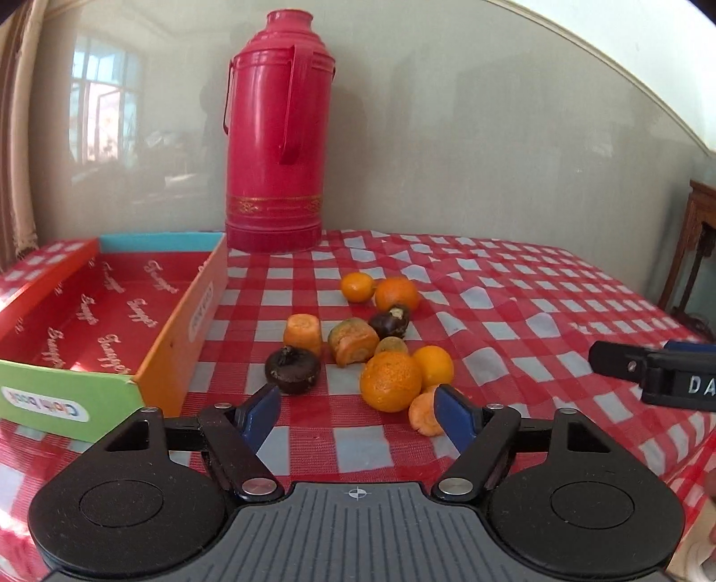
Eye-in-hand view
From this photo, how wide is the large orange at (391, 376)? I'd put it at 1.5 in.
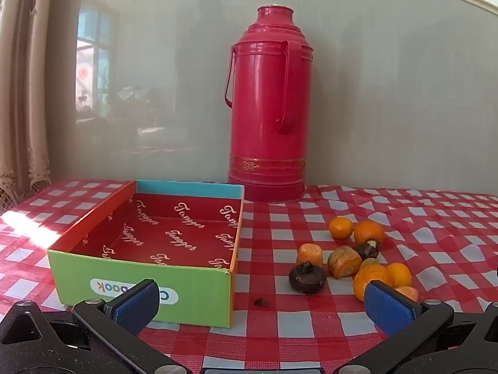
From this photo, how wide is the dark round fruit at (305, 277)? I'd put it at 1.4 in.
